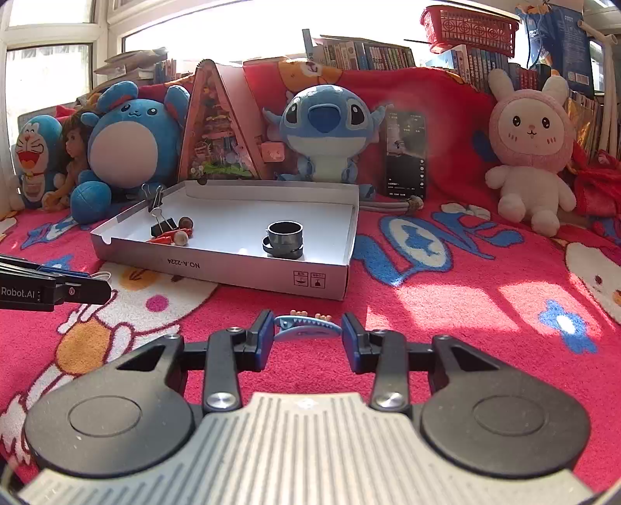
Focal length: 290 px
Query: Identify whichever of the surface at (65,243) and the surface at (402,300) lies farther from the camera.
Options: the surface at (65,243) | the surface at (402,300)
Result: the surface at (65,243)
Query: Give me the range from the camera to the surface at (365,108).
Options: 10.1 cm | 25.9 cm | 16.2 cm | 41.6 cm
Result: 41.6 cm
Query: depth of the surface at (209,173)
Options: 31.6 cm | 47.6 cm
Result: 47.6 cm
